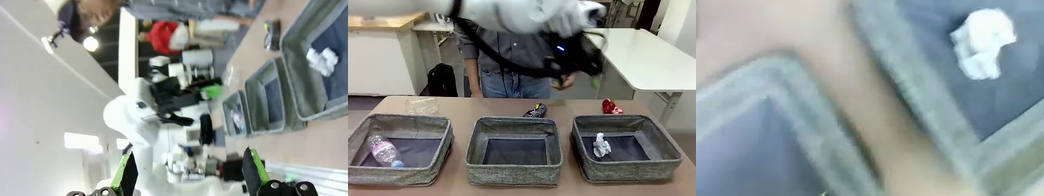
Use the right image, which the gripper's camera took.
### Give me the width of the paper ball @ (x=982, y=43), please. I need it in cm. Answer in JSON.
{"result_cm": 5.8}

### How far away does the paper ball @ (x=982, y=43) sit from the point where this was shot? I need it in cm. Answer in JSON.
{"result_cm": 35.3}

